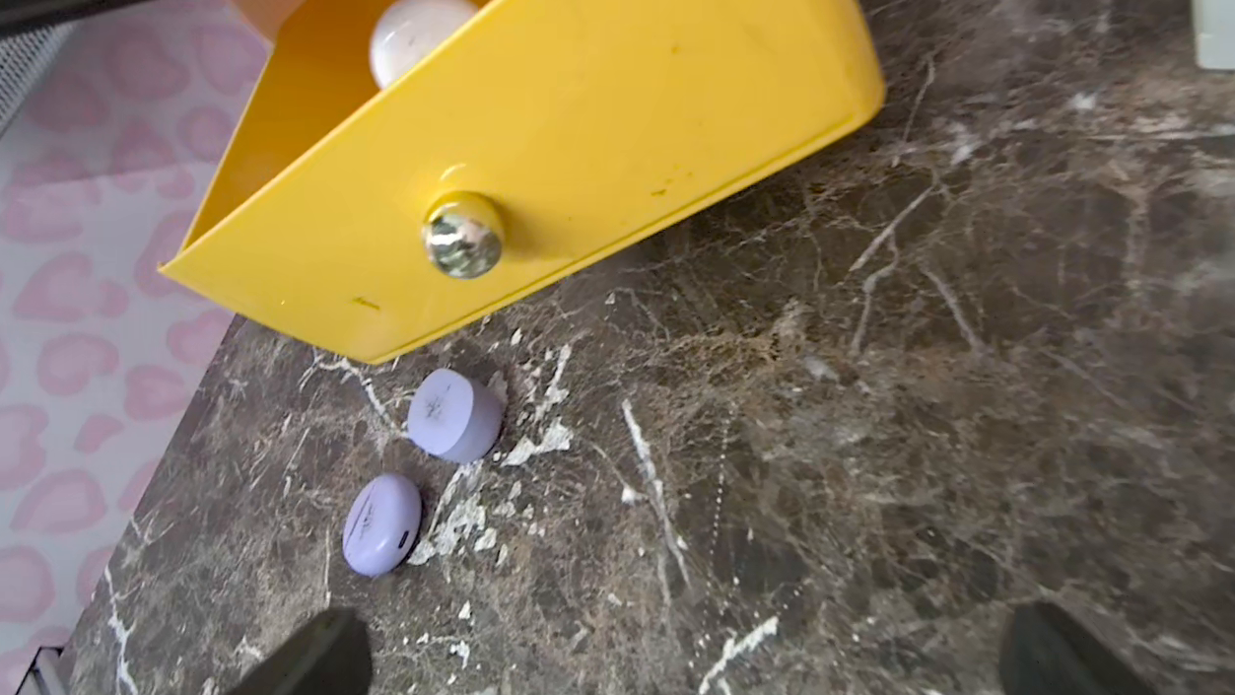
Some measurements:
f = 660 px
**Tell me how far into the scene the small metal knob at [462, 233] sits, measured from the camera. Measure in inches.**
About 7.1 inches

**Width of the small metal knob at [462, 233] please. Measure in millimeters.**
About 21 millimeters

